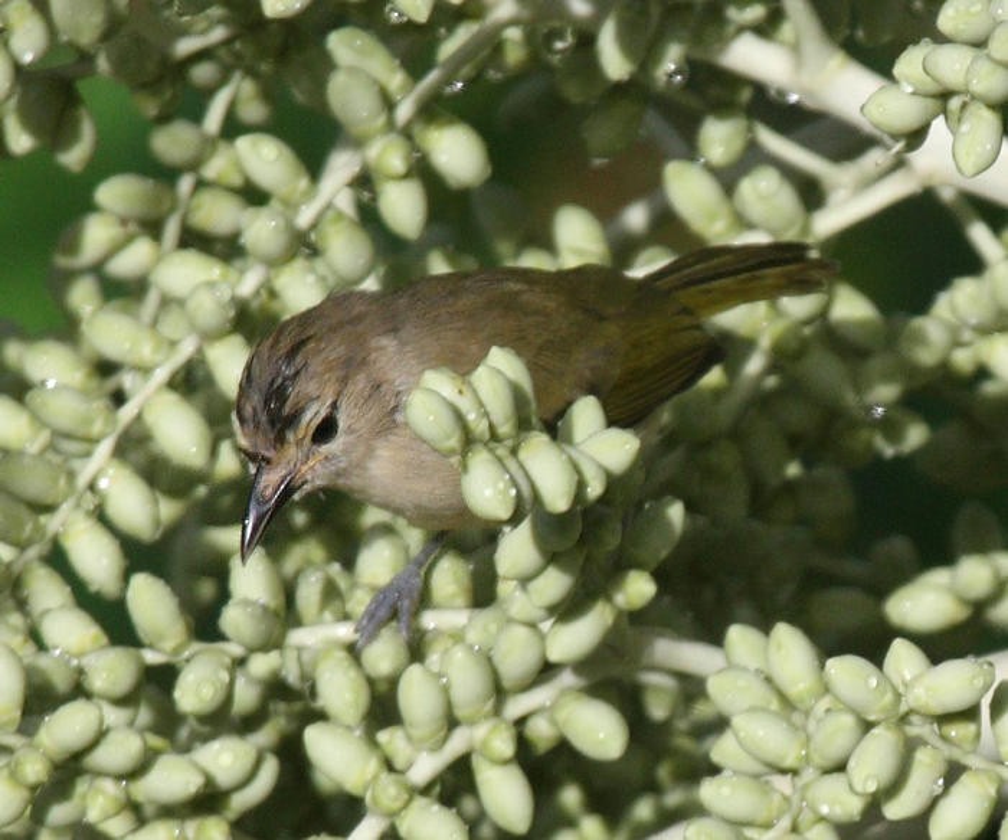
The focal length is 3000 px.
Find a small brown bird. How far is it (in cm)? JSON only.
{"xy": [457, 324], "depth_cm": 74.6}
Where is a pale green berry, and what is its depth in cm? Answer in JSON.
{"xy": [949, 686], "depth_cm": 49.7}
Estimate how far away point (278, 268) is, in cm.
58.0
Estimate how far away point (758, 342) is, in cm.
60.1
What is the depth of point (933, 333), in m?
0.58
